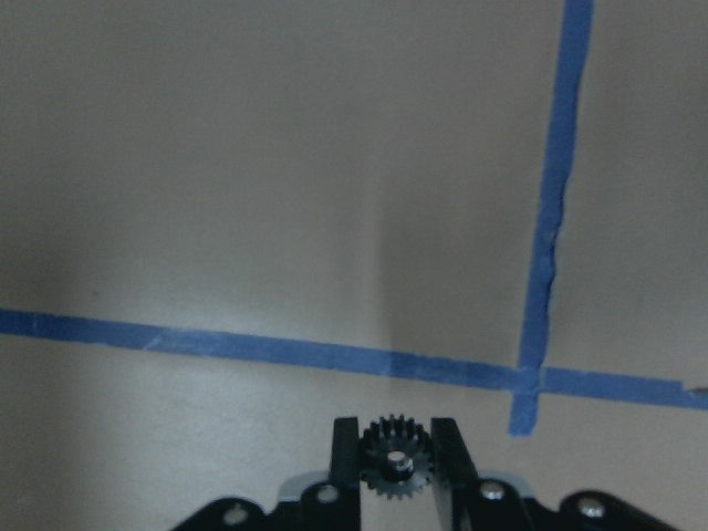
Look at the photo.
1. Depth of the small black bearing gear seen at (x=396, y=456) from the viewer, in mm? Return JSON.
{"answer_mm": 144}
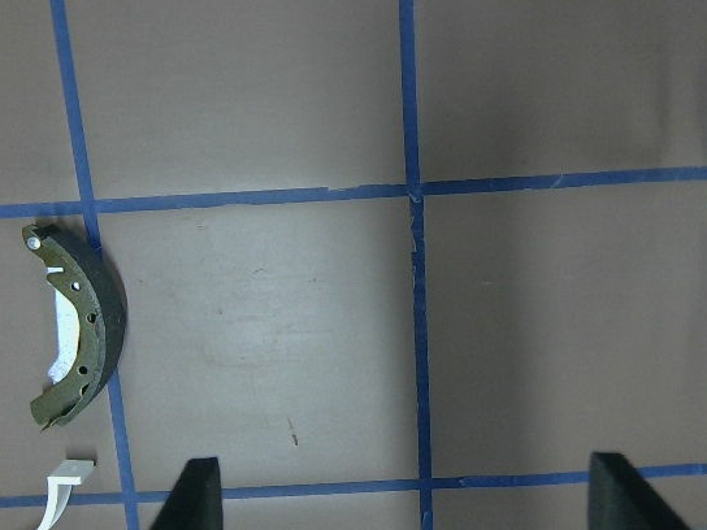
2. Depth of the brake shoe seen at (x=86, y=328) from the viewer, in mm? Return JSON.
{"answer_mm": 444}
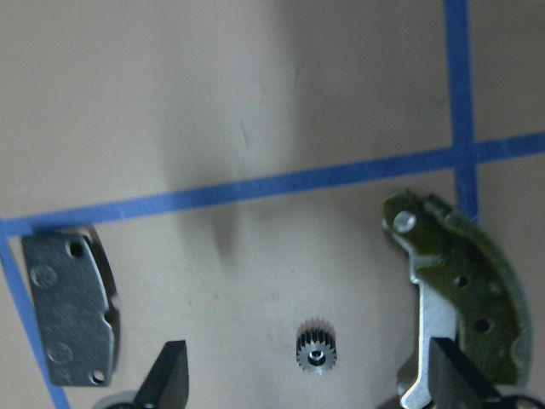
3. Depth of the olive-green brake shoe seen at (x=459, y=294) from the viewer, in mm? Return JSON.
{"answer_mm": 186}
